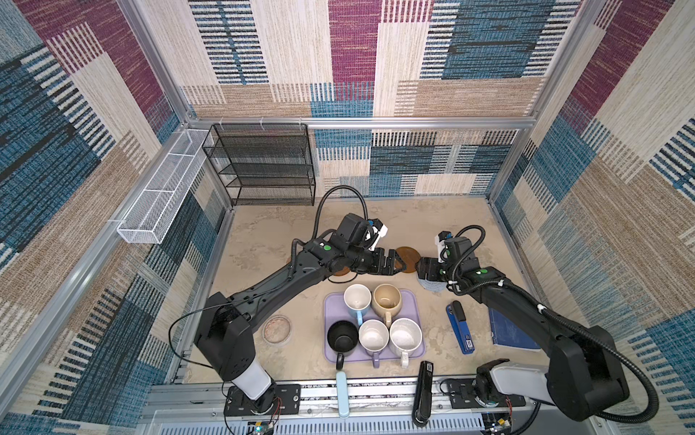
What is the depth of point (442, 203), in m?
1.209
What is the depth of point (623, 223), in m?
0.662
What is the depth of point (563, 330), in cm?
45.4
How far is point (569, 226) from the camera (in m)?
0.832
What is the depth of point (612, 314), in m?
0.703
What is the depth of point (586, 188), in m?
0.764
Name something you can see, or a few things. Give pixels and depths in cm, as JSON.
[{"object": "beige ceramic mug", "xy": [386, 301], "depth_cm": 91.4}, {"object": "white mug blue handle", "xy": [357, 298], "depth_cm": 91.1}, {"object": "black wire shelf rack", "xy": [270, 165], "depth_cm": 113.2}, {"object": "white mug lavender handle", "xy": [374, 335], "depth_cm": 83.7}, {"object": "lavender plastic tray", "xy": [336, 308], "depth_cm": 90.3}, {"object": "black mug", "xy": [342, 335], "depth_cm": 84.1}]
